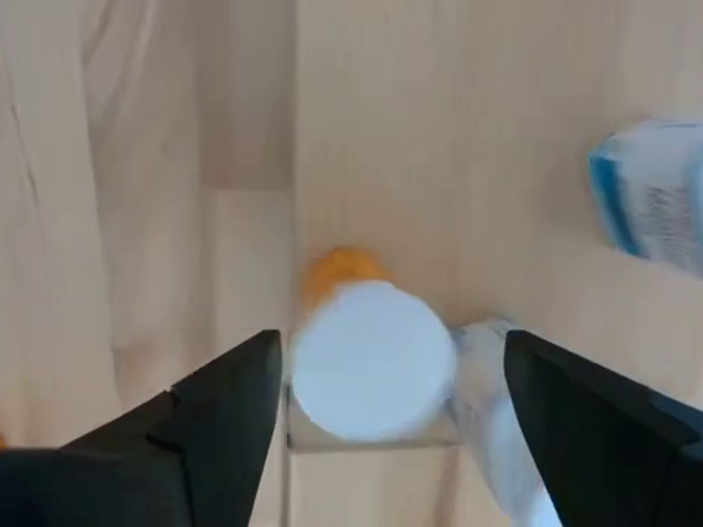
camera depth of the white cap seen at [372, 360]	124 mm
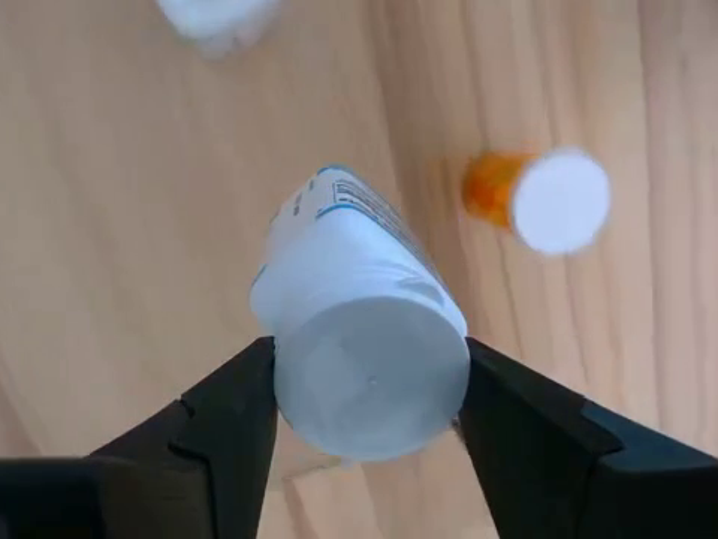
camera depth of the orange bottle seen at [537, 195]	215 mm
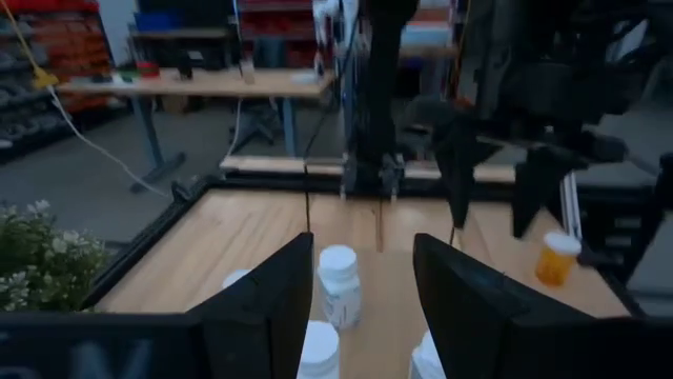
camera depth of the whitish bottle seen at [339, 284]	349 mm
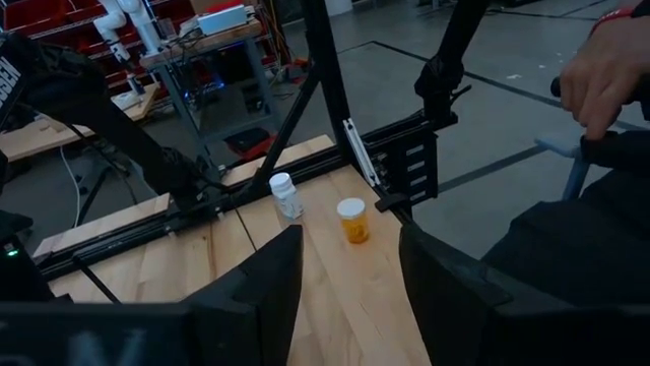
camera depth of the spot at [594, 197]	729 mm
